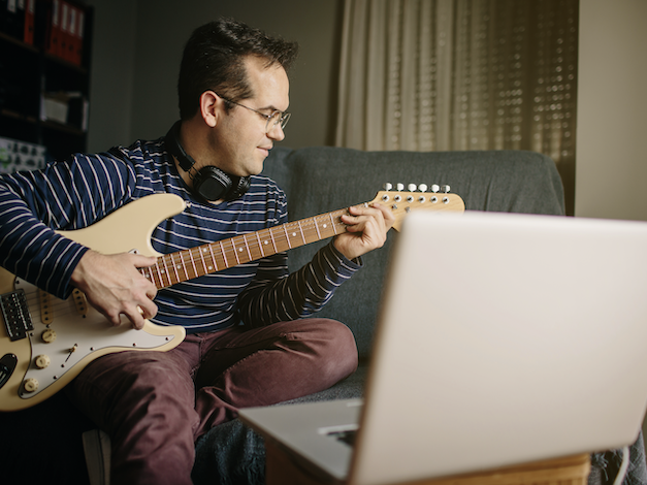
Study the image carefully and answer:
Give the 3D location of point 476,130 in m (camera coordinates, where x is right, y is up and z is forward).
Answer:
(0.74, 0.54, 2.30)

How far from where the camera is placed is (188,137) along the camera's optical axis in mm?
1249

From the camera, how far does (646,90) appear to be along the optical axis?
1448mm

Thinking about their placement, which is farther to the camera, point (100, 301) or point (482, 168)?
point (482, 168)

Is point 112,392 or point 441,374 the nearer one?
point 441,374

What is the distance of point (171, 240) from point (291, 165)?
1.97ft

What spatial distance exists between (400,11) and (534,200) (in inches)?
63.3

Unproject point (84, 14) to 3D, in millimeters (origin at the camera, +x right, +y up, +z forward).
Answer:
(-1458, 1387, 2960)

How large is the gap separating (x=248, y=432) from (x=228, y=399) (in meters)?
0.11

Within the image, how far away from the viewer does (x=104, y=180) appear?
3.48 feet

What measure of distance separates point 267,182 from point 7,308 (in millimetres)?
686

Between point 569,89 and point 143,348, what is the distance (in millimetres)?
1973

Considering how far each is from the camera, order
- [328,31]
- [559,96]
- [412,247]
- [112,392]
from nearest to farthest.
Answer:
[412,247]
[112,392]
[559,96]
[328,31]

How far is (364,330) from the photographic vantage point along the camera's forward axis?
139cm

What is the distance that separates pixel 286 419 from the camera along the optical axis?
0.59m

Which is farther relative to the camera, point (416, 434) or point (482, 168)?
point (482, 168)

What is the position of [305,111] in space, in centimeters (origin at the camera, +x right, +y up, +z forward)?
(-10, 77, 284)

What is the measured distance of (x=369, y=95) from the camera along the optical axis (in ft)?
8.40

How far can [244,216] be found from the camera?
49.0 inches

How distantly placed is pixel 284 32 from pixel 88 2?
1.26 metres

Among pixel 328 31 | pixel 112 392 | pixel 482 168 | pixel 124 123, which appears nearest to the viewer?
pixel 112 392

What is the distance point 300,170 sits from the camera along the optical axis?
5.17 feet

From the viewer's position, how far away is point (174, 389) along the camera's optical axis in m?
0.80
